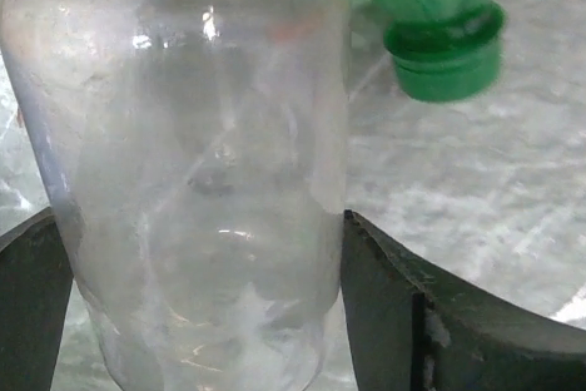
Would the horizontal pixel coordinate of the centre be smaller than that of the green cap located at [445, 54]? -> yes
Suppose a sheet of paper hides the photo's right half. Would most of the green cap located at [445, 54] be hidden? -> yes
